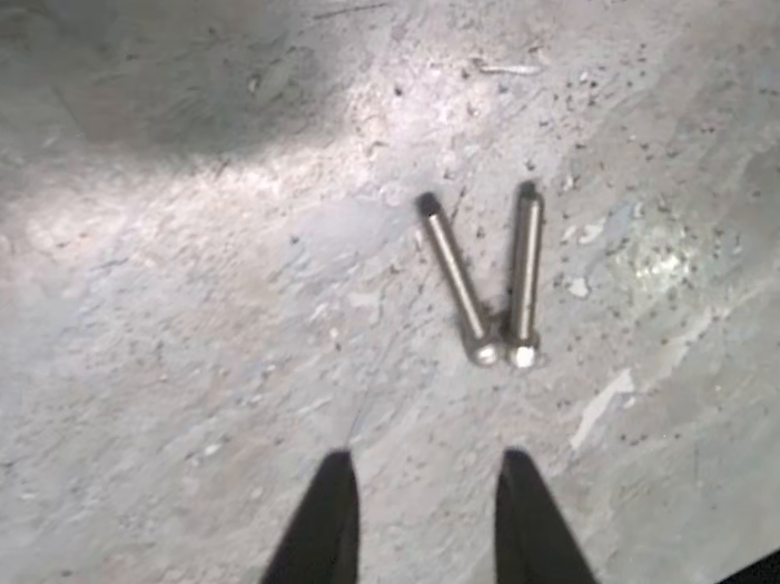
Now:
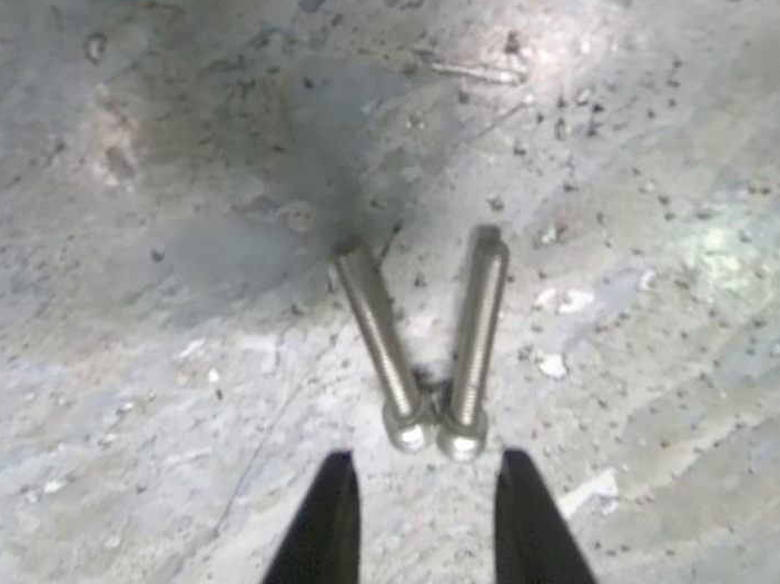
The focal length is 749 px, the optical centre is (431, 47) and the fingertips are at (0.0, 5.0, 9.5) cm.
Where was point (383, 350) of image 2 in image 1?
[461, 289]
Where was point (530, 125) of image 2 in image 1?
[549, 102]
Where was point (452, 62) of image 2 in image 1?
[494, 64]
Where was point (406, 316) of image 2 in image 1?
[472, 262]
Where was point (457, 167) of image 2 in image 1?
[502, 140]
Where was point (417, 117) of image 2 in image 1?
[473, 107]
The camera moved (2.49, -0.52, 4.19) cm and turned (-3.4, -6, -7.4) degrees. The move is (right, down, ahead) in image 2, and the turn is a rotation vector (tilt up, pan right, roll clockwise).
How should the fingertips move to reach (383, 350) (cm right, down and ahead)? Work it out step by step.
In image 1: (461, 289)
Lens distortion: small
Without the rotation = (461, 289) rotated by (3.4, 6, 7.4) degrees = (510, 249)
Shift in x = 510 - 383 = 127 px
Pixels from centre = 510 - 431 = 79 px
Depth = (focal length * move right - pixels from centre * move ahead) / shift = (749 * 2.49 - 79 * 4.19) / 127 = (1865.01 - 331.01) / 127 = 1534 / 127 = 12.1 cm
Right of the camera ≈ -0.8 cm
Down from the camera ≈ 4.6 cm
Offset = (right, down, depth) - fingertips = (-0.8, 4.6, 12.1) - (0.0, 5.0, 9.5) = (-0.8, -0.4, 2.6) cm
Between the fingers? no
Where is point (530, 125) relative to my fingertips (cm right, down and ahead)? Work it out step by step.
In image 1: (549, 102)
Lens distortion: small
Without the rotation = (549, 102) rotated by (3.4, 6, 7.4) degrees = (625, 78)
Shift in x = 625 - 530 = 95 px
Pixels from centre = 625 - 431 = 194 px
Depth = (focal length * move right - pixels from centre * move ahead) / shift = (749 * 2.49 - 194 * 4.19) / 95 = (1865.01 - 812.86) / 95 = 1052.15 / 95 = 11.1 cm
Right of the camera = (x - centre x) * depth / focal length = (530 - 431) * 11.1 / 749 = 1.5 cm
Down from the camera = (y - centre y) * depth / focal length = (125 - 47) * 11.1 / 749 = 1.2 cm
Offset = (right, down, depth) - fingertips = (1.5, 1.2, 11.1) - (0.0, 5.0, 9.5) = (1.5, -3.8, 1.6) cm
Between the fingers? no
